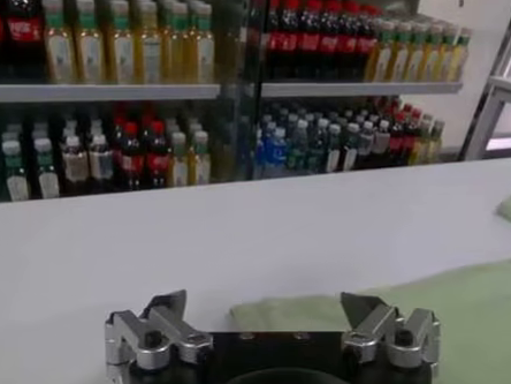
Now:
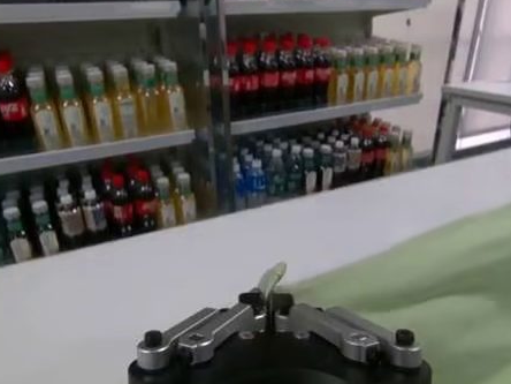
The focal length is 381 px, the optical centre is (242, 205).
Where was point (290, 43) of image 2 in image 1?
[335, 5]
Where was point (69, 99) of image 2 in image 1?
[88, 28]
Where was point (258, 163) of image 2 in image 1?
[281, 132]
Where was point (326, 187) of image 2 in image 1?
[347, 168]
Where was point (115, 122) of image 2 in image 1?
[136, 63]
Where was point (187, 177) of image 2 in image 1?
[204, 135]
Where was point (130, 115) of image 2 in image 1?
[153, 58]
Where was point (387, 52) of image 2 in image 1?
[435, 32]
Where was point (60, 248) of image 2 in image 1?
[60, 193]
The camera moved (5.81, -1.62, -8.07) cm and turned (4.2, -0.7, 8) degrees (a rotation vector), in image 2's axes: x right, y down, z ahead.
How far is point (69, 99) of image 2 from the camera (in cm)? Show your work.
Same point in image 1: (88, 28)
Lens distortion: small
With the camera's turn undone = (88, 28) rotated by (-4.2, 0.7, -8) degrees = (77, 83)
Parallax in y = 83 - 99 = -16 px
Pixels from centre = 83 - 205 = -122 px
Depth = (focal length · move down - pixels from centre · move ahead) / parallax = (381 · (-1.62) - (-122) · (-8.07)) / (-16) = (-617.22 - 984.54) / (-16) = -1601.76 / (-16) = 100.1 cm
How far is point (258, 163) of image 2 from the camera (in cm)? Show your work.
Same point in image 1: (281, 132)
Lens distortion: small
With the camera's turn undone = (281, 132) rotated by (-4.2, 0.7, -8) degrees = (277, 155)
Parallax in x = 277 - 258 = 19 px
Pixels from centre = 277 - 242 = 35 px
Depth = (focal length · move right - pixels from centre · move ahead) / parallax = (381 · 5.81 - 35 · (-8.07)) / 19 = (2213.61 - (-282.45)) / 19 = 2496.06 / 19 = 131.4 cm
